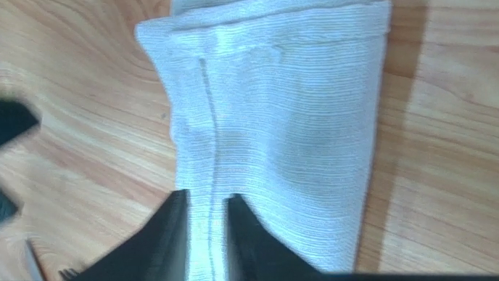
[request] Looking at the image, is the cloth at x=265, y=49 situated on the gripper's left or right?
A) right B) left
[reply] A
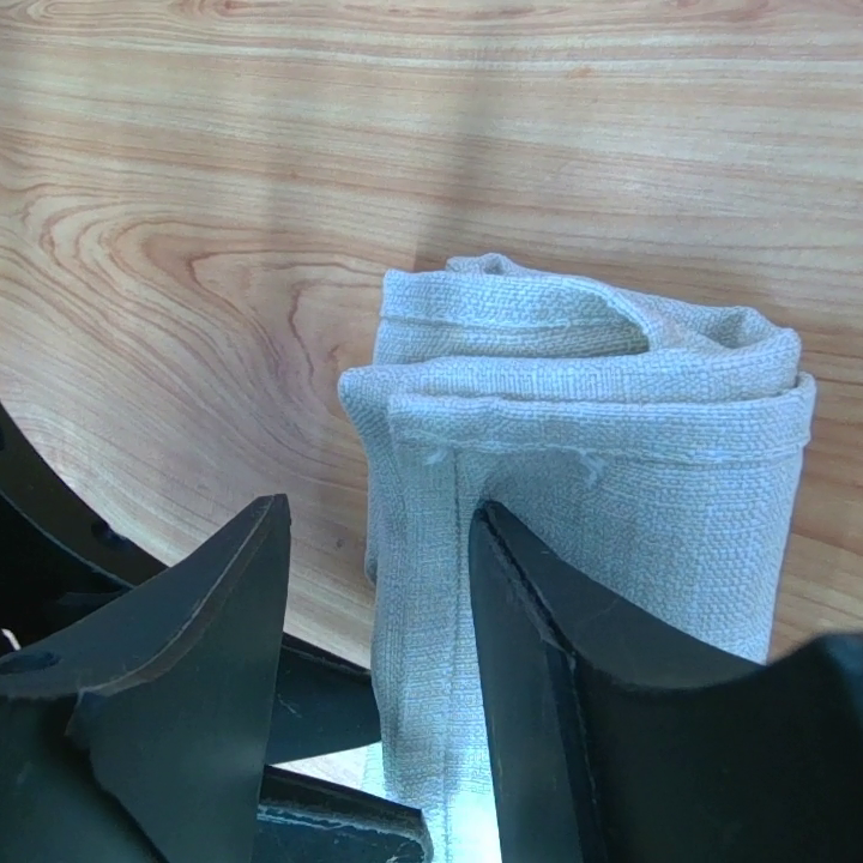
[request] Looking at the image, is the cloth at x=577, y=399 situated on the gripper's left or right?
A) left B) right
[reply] B
